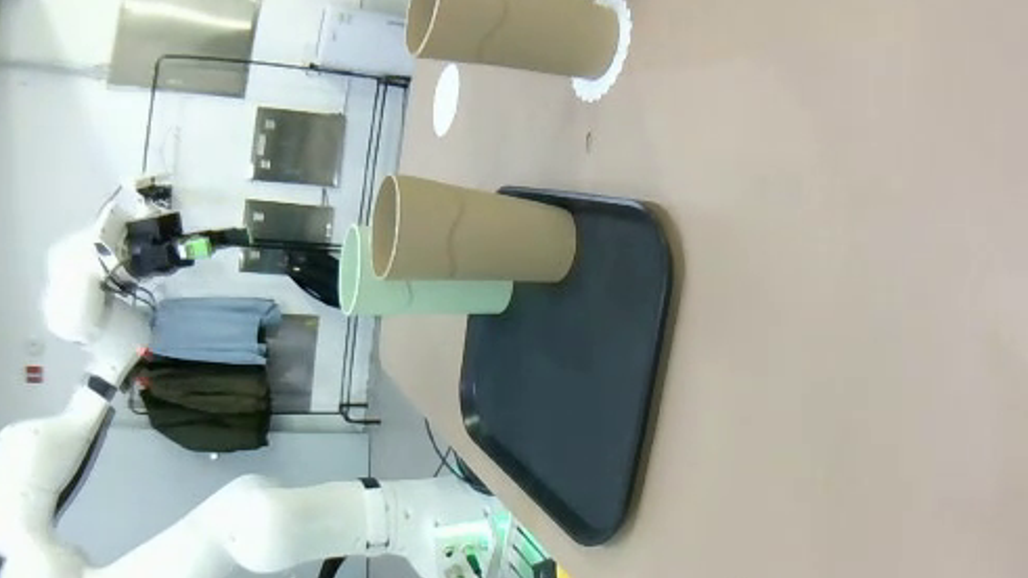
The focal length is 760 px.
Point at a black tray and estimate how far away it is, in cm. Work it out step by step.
Position in the image: (557, 378)
Opposite edges: (536, 501), (590, 196)
Apparent span = sqrt((590 - 536)**2 + (501 - 196)**2) = 310 px
True span ~ 26.4 cm
Distance from the camera = focal length * true span / apparent span = 760 * 26.4 / 310 = 64.7 cm
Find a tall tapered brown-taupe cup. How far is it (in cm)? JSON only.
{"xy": [474, 11], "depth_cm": 50.4}
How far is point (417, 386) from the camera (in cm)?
101.0
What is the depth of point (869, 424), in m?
0.349
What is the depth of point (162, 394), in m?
3.899
